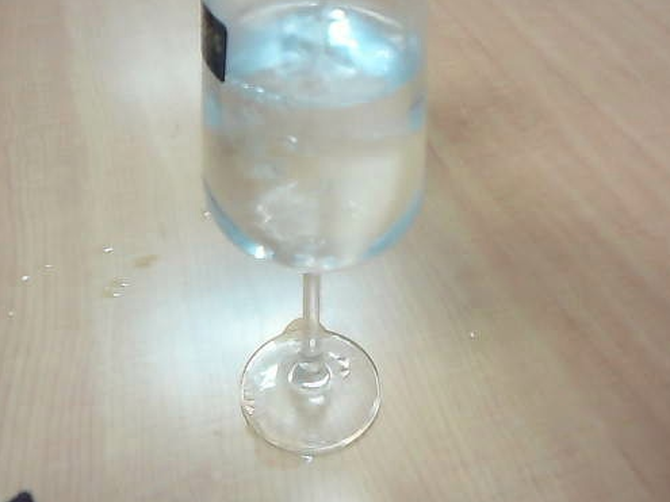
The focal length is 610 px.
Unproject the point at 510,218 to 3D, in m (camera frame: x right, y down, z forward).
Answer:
(0.118, -0.022, 0.414)

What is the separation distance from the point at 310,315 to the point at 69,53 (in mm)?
392

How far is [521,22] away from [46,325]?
0.499 m

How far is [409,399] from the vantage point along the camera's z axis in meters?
0.317

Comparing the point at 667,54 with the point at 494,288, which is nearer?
the point at 494,288

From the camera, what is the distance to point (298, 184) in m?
0.174

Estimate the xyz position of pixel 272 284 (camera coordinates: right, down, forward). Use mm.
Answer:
(-37, 20, 367)

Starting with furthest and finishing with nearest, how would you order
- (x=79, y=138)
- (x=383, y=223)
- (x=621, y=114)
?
(x=621, y=114), (x=79, y=138), (x=383, y=223)

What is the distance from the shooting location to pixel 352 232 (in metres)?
0.185

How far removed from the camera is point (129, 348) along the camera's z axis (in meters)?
0.332

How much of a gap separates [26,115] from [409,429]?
372 mm

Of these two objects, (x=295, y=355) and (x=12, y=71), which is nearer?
(x=295, y=355)

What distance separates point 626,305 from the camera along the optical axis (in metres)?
0.366

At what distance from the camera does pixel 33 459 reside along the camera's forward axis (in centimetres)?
28.8

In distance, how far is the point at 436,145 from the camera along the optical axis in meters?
0.466

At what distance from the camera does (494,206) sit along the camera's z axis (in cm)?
42.2

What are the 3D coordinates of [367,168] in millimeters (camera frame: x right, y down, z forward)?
(9, -23, 174)

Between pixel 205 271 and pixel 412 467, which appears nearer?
pixel 412 467

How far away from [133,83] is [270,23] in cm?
39.2

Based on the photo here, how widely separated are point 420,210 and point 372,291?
0.080 metres

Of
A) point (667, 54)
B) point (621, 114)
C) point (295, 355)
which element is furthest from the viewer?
point (667, 54)

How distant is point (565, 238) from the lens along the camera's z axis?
0.403m

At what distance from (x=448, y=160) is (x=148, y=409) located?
10.76 inches
